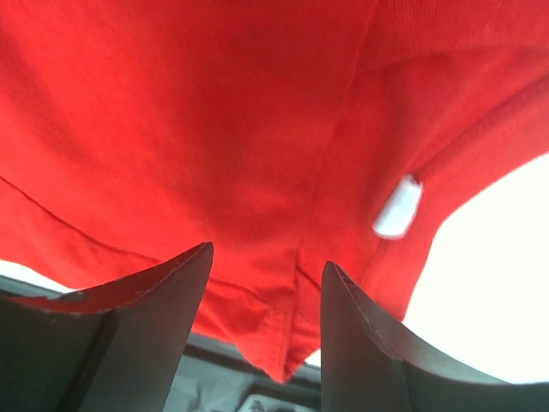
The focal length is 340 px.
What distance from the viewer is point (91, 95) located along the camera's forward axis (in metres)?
0.12

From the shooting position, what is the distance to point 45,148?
0.14m

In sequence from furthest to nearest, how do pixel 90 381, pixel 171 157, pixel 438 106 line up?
pixel 171 157 → pixel 438 106 → pixel 90 381

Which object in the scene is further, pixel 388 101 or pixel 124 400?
pixel 388 101

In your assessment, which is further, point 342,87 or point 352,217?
point 352,217

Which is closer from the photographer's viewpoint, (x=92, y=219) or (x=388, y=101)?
(x=388, y=101)

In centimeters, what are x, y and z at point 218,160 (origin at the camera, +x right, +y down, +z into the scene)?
(-2.4, -2.5, 13.6)

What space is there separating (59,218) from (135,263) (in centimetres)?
4.4

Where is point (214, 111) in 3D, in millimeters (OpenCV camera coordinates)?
(-24, -41, 124)

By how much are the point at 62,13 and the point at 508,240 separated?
0.23 metres

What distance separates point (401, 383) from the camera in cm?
6.2

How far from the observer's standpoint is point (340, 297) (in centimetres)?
11.4

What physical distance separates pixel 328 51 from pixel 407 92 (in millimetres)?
30

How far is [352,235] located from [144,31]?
0.373 ft

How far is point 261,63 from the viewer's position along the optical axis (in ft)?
0.36

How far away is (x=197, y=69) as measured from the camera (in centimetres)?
11.4

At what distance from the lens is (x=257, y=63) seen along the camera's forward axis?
11.1cm

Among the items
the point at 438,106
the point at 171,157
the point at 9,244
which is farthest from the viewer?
the point at 9,244

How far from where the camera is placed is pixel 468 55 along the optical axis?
0.10m

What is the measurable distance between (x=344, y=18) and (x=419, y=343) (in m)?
0.09

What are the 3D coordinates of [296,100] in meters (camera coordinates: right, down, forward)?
(0.007, -0.043, 0.117)

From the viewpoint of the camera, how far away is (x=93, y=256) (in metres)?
0.18

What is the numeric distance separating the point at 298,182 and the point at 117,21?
3.41 inches
